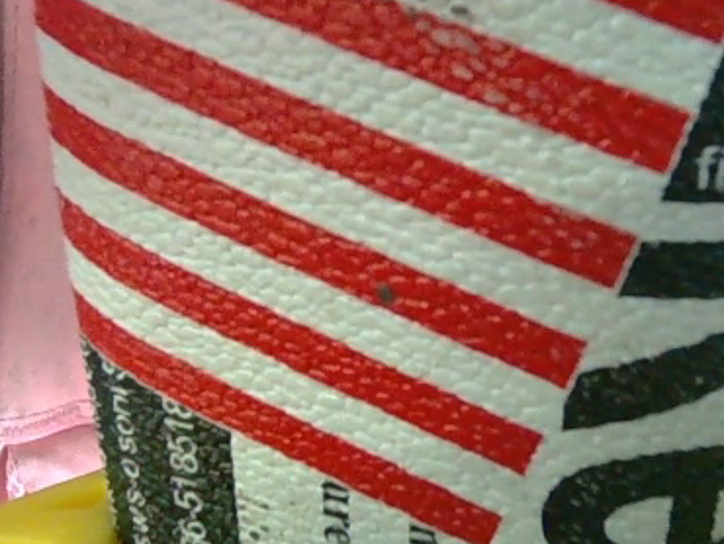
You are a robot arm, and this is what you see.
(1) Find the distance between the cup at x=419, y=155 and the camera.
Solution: 5.4 cm
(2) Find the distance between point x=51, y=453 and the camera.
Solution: 19.3 cm
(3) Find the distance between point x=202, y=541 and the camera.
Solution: 7.1 cm
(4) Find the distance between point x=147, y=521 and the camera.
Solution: 7.3 cm
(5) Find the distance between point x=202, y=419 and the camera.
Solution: 6.6 cm
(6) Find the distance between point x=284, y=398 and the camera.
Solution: 6.3 cm
